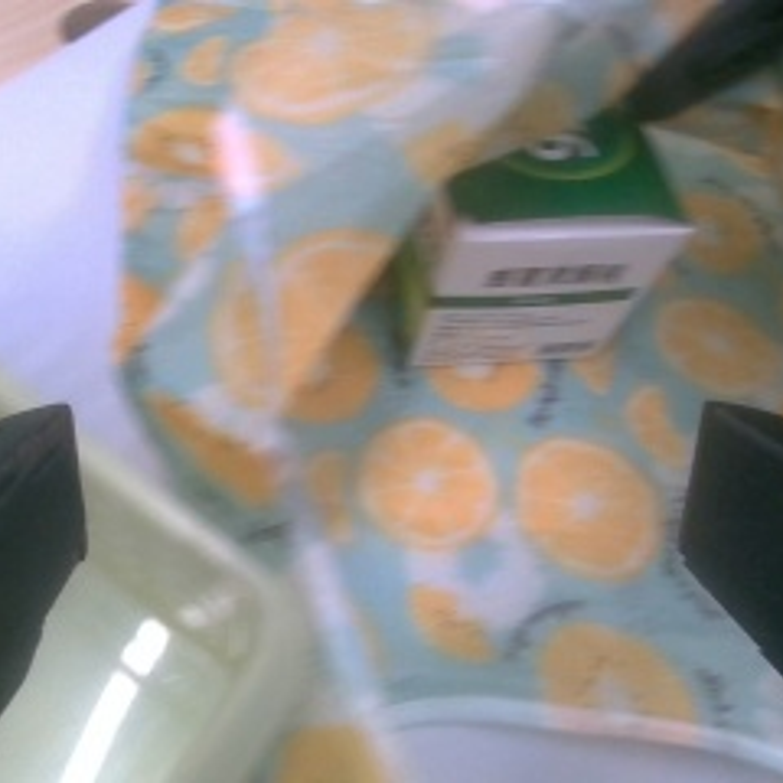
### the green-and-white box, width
approx. 0.089 m

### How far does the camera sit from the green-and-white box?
approx. 0.207 m

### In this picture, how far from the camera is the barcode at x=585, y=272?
approx. 0.223 m

